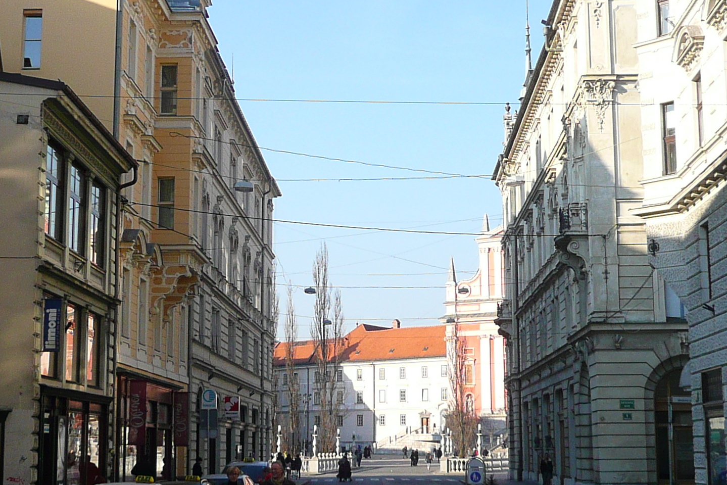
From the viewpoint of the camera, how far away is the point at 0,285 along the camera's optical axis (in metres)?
30.9

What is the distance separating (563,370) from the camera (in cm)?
5141

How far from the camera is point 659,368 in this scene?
4243cm

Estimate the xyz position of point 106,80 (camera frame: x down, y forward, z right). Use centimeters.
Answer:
(-498, 4027, -789)

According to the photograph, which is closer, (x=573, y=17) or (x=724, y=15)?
(x=724, y=15)

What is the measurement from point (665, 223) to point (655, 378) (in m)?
10.9

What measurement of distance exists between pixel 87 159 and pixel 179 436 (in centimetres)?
1796

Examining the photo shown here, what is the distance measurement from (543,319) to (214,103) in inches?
672

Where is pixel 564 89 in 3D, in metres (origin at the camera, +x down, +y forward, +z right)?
(-5.81, 49.74, 7.59)

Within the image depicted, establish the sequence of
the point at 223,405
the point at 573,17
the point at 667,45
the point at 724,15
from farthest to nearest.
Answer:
1. the point at 223,405
2. the point at 573,17
3. the point at 667,45
4. the point at 724,15

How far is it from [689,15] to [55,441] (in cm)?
1881

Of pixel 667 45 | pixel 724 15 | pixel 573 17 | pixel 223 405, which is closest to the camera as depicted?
pixel 724 15

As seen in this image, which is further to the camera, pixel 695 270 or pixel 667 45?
pixel 667 45

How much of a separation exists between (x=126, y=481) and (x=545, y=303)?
107ft

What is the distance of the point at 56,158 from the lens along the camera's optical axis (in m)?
33.8

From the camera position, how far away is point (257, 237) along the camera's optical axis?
73085 millimetres

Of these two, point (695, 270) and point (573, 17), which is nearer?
point (695, 270)

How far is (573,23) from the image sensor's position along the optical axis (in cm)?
4707

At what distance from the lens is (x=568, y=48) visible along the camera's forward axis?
4880cm

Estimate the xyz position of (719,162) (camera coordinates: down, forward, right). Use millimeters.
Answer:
(-1652, 27117, 7318)

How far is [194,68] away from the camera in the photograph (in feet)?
162

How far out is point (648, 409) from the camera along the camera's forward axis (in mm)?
42396

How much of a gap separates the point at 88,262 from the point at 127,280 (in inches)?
227
